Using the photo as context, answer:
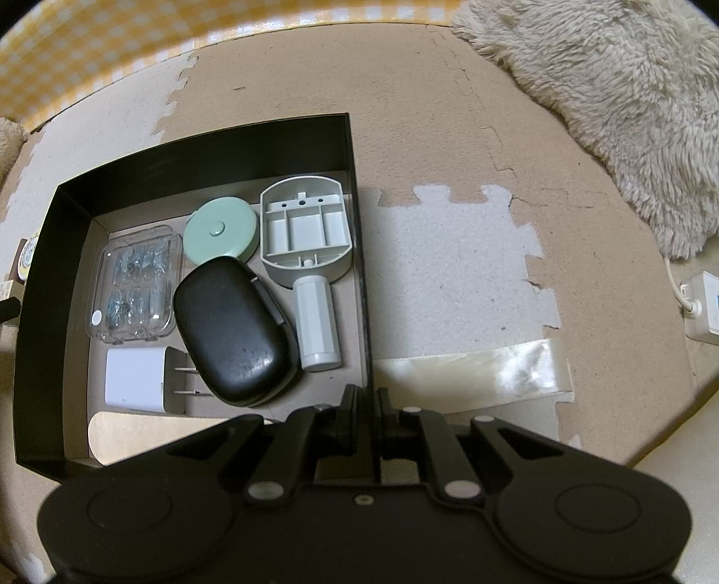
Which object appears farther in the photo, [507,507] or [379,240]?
[379,240]

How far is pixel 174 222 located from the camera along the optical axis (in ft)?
0.661

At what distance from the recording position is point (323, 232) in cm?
17.2

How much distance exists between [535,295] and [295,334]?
5.78 inches

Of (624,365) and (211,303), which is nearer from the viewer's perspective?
(211,303)

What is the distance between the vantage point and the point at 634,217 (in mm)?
213

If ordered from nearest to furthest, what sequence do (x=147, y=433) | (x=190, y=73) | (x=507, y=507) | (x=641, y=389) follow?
(x=507, y=507) < (x=147, y=433) < (x=641, y=389) < (x=190, y=73)

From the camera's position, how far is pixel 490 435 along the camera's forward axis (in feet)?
0.243

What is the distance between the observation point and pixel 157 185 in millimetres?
171

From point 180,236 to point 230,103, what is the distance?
0.484 feet

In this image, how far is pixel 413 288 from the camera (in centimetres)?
19.1

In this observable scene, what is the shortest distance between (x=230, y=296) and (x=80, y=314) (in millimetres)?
132

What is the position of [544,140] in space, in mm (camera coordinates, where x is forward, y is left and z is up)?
(233, -154, 149)

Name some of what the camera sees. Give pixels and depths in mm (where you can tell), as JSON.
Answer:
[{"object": "grey holder", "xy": [305, 228], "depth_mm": 178}, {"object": "clear plastic case", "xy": [135, 283]}, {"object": "black box", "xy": [355, 225]}, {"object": "white charger plug", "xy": [139, 377], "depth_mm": 148}, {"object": "mint round case", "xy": [220, 234], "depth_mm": 185}, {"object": "white power strip", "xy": [704, 311]}]

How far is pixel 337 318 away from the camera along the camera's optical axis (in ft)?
0.596

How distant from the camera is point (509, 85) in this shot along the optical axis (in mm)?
257

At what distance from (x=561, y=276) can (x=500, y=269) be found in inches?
1.83

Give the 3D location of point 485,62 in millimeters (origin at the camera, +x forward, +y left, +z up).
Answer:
(269, -127, 268)
